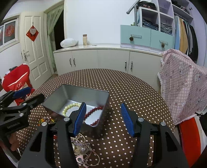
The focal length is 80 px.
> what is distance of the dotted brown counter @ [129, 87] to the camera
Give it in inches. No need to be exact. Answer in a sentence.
In this image, the depth of the dotted brown counter @ [129, 87] is roughly 12 in.
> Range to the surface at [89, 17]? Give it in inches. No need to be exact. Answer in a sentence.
The distance from the camera to the surface at [89, 17] is 40 in.
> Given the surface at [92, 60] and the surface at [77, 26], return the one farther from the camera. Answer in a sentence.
Seen from the camera, of the surface at [92, 60] and the surface at [77, 26] the further one is the surface at [77, 26].
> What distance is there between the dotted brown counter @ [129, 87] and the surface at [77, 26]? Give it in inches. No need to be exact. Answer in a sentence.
The actual distance between the dotted brown counter @ [129, 87] and the surface at [77, 26] is close to 60 in.
